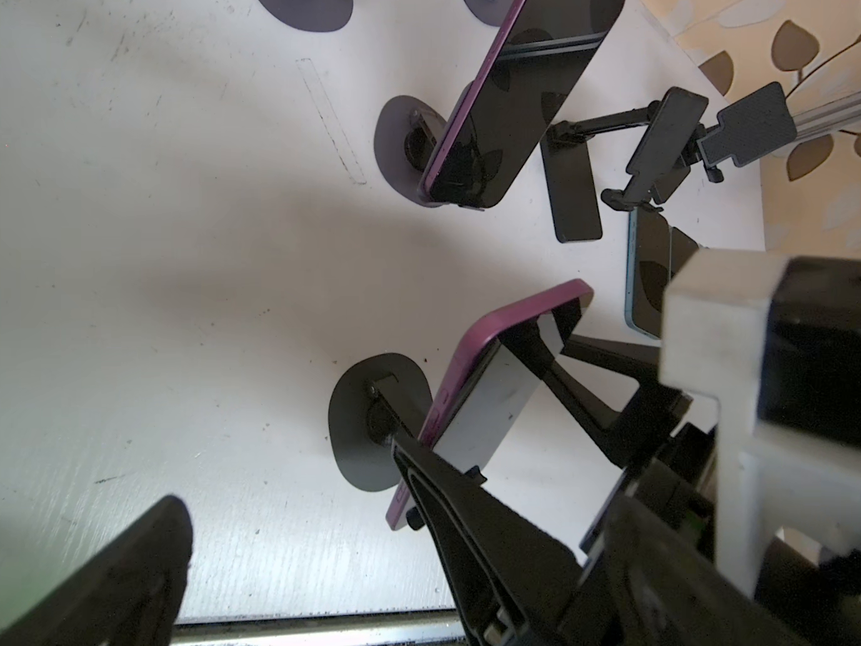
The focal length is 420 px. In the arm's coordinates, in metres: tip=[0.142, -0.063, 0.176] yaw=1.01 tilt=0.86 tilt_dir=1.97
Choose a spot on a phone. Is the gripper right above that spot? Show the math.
Phone: pixel (570, 0)
Going straight down, the gripper lands at: (225, 435)
Offset right in the picture ≈ 0.129 m
Offset up in the picture ≈ 0.217 m
Picture right, in the arm's axes = (cos(yaw), sin(yaw)) = (cos(1.01), sin(1.01)) = (0.532, 0.847)
Picture up, in the arm's axes = (-sin(yaw), cos(yaw)) = (-0.847, 0.532)
Move = offset right × picture right + offset up × picture up = 0.129 × (0.532, 0.847) + 0.217 × (-0.847, 0.532) = (-0.115, 0.225) m
Goal = tip + move = (0.142, -0.063) + (-0.115, 0.225) = (0.027, 0.162) m
Distance to move = √((-0.115)² + 0.225²) = 0.253 m
Lined up (within 0.02 m)? 0.253 ≥ 0.02, so no
